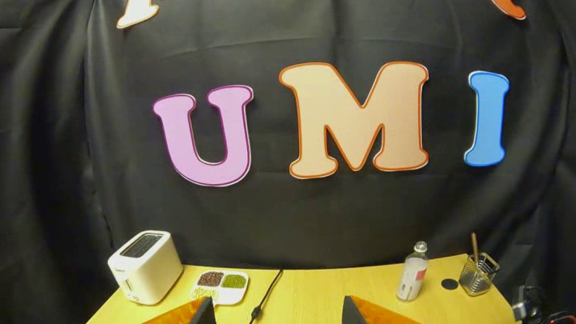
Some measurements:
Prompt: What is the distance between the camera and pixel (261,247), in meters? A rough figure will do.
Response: 0.71 m

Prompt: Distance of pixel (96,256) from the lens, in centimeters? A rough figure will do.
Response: 69 cm

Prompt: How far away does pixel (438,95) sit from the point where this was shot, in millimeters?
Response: 541 mm

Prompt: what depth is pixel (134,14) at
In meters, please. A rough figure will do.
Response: 0.57 m

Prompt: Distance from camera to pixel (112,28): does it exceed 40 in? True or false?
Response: false

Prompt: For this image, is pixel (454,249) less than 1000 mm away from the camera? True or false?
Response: true

